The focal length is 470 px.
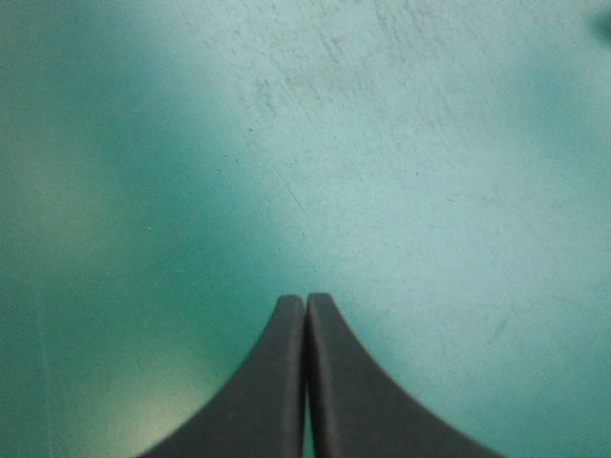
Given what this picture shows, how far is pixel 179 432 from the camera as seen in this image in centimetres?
6.5

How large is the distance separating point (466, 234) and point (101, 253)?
280mm

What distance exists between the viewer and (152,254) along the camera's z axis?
37.0cm

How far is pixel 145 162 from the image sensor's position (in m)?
0.390

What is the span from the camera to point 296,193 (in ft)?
1.212

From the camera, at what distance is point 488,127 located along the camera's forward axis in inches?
14.40

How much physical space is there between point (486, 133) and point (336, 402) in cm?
33.4

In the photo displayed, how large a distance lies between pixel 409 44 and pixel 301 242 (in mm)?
187

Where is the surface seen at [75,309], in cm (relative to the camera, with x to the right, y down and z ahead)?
(-17.3, 8.0, 36.6)

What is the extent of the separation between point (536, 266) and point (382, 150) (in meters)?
0.138

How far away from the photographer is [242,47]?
40.8 cm

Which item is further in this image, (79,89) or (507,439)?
(79,89)

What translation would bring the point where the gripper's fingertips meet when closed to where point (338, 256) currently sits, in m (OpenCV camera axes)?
(0.026, 0.007, 0.233)

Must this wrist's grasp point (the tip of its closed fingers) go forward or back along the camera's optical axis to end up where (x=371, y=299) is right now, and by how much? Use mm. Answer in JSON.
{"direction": "forward", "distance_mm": 223}

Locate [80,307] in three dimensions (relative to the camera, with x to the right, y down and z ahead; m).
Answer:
(-0.170, 0.079, 0.366)

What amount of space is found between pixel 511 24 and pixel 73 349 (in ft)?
1.398

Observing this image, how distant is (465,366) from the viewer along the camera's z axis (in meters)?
0.326

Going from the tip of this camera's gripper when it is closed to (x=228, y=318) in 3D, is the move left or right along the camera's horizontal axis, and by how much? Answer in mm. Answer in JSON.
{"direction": "left", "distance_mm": 56}

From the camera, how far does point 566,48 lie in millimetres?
375

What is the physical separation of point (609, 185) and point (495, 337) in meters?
0.139

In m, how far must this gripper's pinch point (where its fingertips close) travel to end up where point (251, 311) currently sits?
0.238

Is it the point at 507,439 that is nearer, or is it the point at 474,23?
the point at 507,439

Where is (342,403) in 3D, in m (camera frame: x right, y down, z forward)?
(0.006, 0.030, 0.071)

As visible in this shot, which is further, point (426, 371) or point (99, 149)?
point (99, 149)

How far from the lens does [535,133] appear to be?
0.361m
